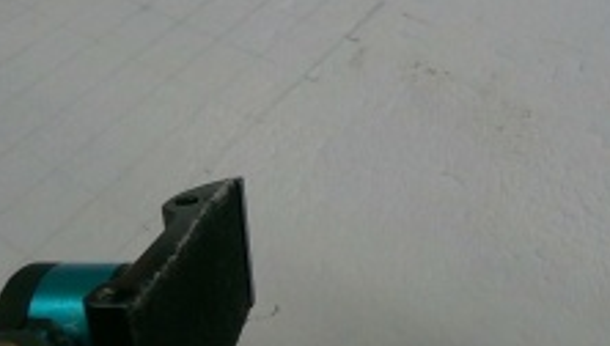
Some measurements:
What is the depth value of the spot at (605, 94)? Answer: Approximately 17.7 cm.
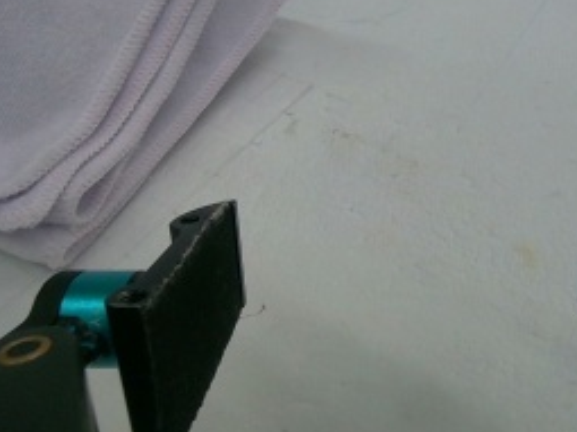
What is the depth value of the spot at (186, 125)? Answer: Approximately 23.1 cm.
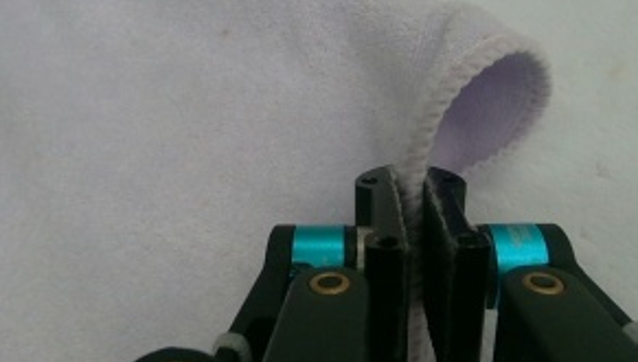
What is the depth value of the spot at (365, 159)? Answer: Approximately 11.1 cm.
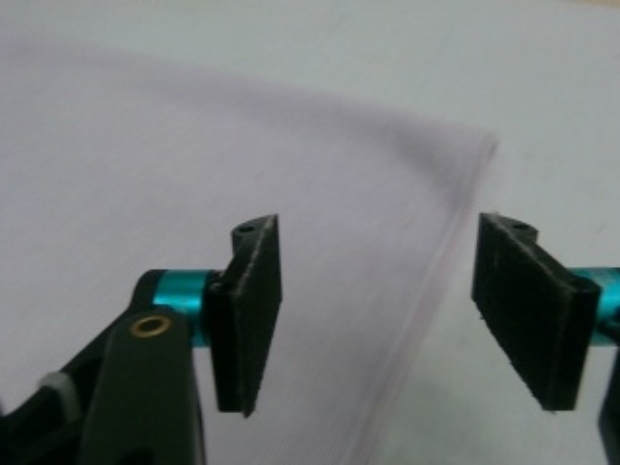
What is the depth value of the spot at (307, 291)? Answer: Approximately 16.4 cm.
